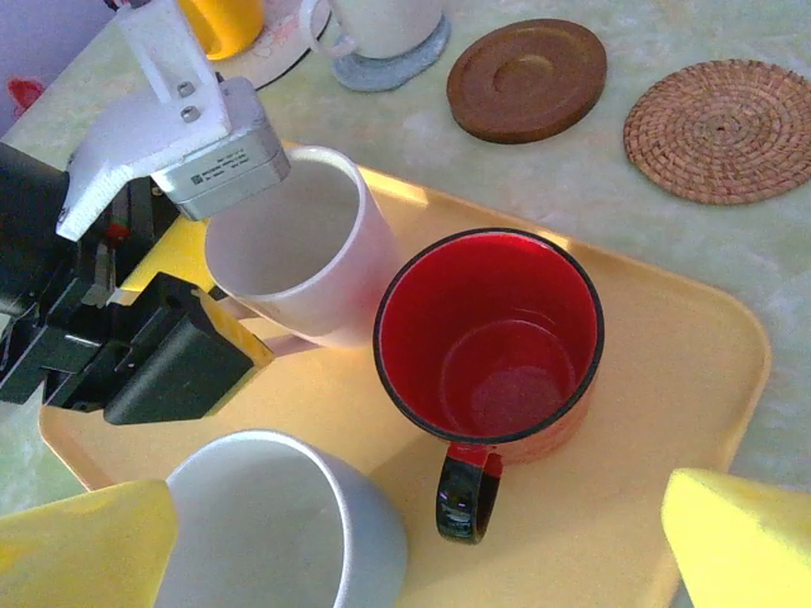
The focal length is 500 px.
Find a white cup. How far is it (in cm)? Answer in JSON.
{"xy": [302, 242], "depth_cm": 27.9}
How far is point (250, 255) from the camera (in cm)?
25.2
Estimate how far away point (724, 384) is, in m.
0.231
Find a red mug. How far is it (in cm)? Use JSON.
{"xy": [488, 335], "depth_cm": 26.9}
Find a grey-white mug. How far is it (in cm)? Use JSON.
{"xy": [280, 519], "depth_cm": 23.6}
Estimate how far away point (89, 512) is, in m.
0.076
